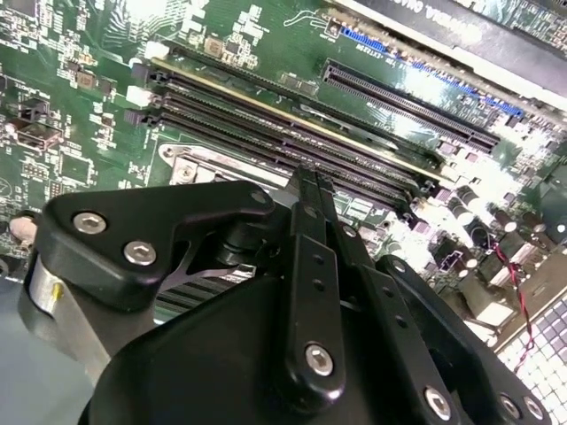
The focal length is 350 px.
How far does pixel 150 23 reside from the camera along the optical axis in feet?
0.497

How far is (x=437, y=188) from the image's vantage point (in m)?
0.169

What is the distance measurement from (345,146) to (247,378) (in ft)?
0.441

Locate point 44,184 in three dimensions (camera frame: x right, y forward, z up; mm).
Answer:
(-133, 195, 15)

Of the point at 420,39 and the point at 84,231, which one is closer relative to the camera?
the point at 84,231

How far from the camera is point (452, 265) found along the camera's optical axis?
7.90 inches

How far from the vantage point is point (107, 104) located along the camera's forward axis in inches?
6.72

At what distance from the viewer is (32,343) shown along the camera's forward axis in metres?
0.196

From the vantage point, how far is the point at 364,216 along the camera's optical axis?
19.8cm

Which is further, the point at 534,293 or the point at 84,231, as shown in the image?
the point at 534,293

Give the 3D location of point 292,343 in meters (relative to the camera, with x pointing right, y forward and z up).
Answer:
(0.002, 0.063, -0.024)

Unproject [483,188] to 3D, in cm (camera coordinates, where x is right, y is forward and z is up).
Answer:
(10.8, 18.7, 1.2)

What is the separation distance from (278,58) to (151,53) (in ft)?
0.178

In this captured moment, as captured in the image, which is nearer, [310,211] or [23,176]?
[310,211]

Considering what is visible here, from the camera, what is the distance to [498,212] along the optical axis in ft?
0.635

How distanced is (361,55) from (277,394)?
143 millimetres

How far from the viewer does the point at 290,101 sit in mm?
155

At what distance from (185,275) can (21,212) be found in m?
0.163

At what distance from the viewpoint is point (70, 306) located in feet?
0.226

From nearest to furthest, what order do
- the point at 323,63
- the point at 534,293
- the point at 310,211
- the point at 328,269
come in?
the point at 328,269 < the point at 310,211 < the point at 323,63 < the point at 534,293

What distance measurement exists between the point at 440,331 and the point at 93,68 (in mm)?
178

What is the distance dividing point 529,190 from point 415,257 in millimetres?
70

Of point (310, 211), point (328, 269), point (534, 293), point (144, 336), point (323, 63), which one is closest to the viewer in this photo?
point (144, 336)
